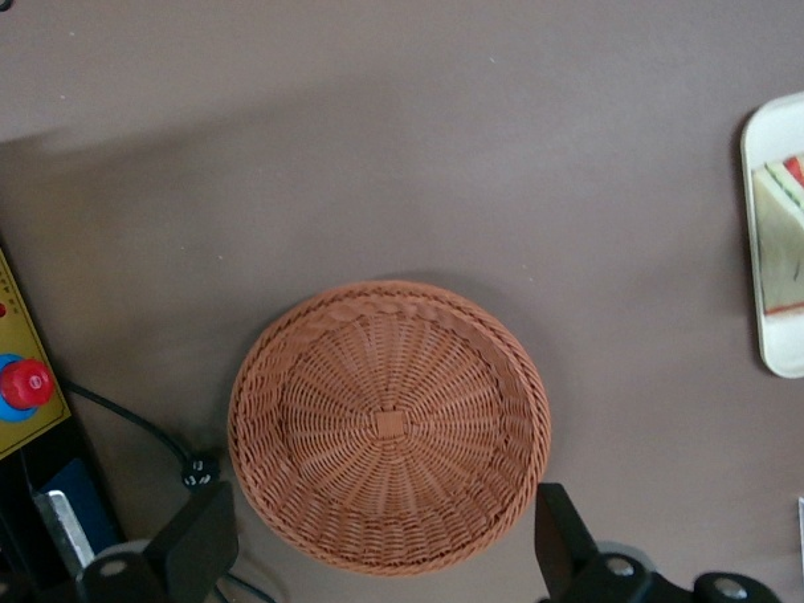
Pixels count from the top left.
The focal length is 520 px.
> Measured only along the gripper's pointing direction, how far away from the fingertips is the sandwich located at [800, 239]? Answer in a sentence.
Along the gripper's pointing direction, the sandwich located at [800, 239] lies ahead of the fingertips by 0.285 m.
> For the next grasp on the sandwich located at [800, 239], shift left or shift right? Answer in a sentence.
The sandwich located at [800, 239] is positioned to the gripper's right.
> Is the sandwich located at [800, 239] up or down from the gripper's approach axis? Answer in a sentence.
For pointing at the sandwich located at [800, 239], the required vertical shift in the end effector's frame is up.
